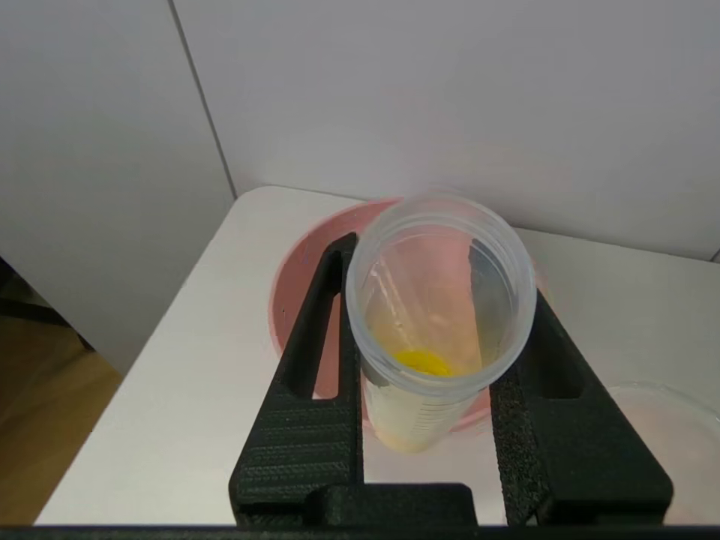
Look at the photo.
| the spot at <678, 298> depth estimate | 0.339 m |
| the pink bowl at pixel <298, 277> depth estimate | 0.290 m |
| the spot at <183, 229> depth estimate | 0.515 m |
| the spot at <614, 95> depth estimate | 0.283 m |
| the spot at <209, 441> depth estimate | 0.304 m |
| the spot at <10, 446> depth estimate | 1.097 m |
